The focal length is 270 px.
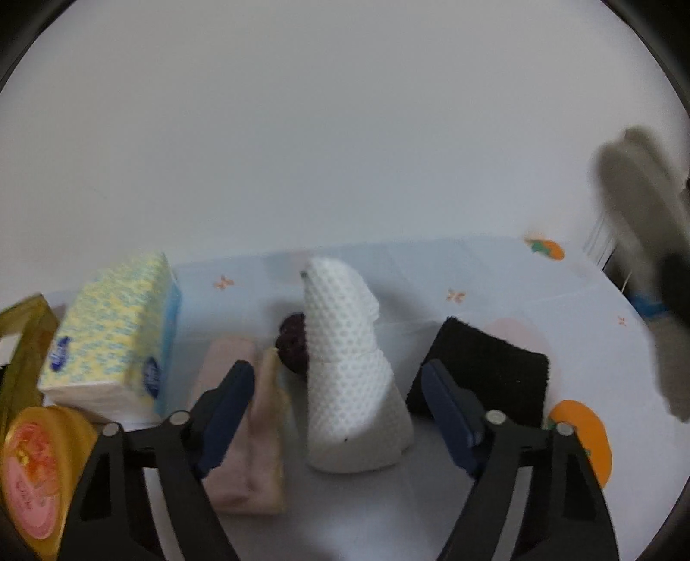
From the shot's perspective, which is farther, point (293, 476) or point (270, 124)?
point (270, 124)

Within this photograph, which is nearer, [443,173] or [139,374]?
[139,374]

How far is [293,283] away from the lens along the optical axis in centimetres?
22.9

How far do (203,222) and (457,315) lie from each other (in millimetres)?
246

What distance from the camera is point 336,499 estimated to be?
102mm

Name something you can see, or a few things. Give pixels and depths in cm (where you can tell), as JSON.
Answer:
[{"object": "yellow tissue pack", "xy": [112, 340]}, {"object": "rolled white waffle cloth", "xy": [349, 375], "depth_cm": 10.6}, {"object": "black cloth", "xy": [487, 367], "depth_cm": 14.3}, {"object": "round gold tin lid", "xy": [34, 479]}, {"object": "folded pink cloth", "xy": [245, 431], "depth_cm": 11.3}, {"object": "dark purple ball", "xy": [293, 345], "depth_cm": 14.6}]

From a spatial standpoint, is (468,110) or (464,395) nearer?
(464,395)

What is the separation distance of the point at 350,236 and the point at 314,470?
223 mm

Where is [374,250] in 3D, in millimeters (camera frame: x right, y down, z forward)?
(38, -47, 276)

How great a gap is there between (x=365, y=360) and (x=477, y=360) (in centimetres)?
8.7

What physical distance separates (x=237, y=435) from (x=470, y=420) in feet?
0.339

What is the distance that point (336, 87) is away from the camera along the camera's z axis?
168mm

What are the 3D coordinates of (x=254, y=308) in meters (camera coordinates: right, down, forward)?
(-0.069, 0.010, 0.205)

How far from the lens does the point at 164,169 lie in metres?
0.176

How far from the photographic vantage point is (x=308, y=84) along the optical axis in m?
0.162

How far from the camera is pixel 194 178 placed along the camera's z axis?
19.1 centimetres

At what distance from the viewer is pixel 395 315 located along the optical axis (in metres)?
0.205

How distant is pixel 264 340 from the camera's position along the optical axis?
180 millimetres
